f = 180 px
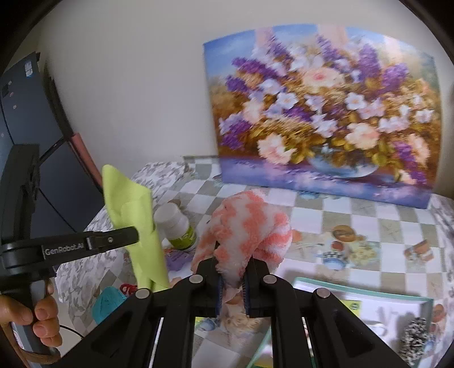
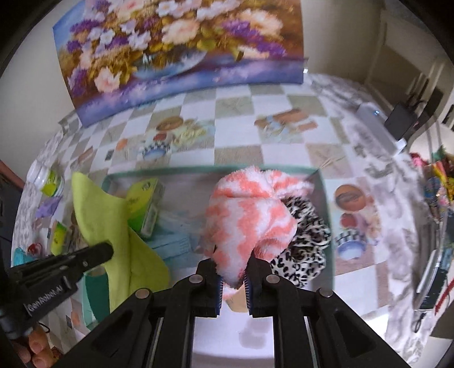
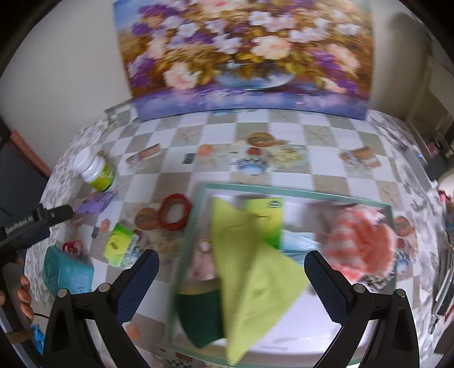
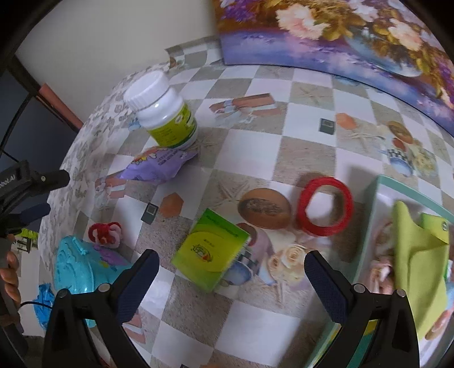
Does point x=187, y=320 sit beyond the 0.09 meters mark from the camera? Yes.
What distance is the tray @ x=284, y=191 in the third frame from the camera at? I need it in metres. 0.222
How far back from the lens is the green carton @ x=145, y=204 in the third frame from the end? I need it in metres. 0.162
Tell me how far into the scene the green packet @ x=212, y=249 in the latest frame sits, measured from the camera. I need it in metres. 0.141
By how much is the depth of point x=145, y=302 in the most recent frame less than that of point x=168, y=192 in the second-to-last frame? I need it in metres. 0.121
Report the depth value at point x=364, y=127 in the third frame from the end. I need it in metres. 0.235
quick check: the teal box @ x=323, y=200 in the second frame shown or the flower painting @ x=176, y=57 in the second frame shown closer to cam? teal box
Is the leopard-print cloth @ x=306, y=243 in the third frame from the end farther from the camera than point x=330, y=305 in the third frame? Yes.
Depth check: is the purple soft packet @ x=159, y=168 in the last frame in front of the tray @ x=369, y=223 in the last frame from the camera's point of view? No.
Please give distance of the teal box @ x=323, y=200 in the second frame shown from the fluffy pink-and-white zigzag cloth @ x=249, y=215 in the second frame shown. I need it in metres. 0.108
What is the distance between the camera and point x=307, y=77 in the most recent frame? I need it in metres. 0.217
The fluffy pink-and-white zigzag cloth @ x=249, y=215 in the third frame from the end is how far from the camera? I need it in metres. 0.107
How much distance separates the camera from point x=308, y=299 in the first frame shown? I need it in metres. 0.066
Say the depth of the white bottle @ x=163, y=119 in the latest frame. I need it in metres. 0.158
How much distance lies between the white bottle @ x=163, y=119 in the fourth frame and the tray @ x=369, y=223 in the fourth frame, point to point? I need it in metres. 0.215
